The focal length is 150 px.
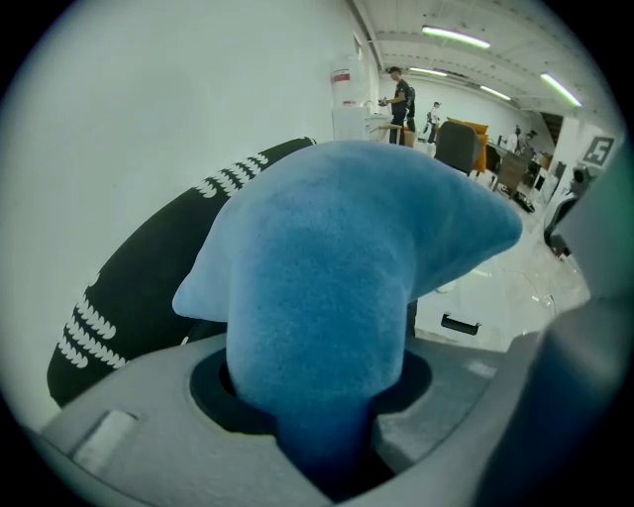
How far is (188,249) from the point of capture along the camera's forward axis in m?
0.336

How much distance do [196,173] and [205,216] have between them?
15.8 centimetres

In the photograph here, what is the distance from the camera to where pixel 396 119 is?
245.0 cm

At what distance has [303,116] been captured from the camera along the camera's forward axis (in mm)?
769

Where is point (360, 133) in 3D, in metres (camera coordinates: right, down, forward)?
(0.398, -1.071, 1.138)

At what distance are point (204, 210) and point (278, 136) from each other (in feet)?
1.854

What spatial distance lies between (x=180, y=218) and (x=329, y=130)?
136.5 cm

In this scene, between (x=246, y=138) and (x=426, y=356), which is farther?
(x=246, y=138)

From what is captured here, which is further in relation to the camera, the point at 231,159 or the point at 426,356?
the point at 231,159

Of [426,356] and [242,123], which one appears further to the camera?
[242,123]

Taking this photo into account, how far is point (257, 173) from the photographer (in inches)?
20.13

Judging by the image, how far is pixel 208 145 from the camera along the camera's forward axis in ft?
1.228

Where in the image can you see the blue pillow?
[326,297]

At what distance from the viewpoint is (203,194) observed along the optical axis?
366 mm

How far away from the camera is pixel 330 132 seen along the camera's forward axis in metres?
1.157

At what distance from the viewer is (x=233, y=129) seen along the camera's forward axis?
1.413 ft

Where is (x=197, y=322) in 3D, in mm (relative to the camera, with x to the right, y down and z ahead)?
(-346, 211, 346)

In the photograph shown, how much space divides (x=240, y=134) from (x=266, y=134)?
162 mm
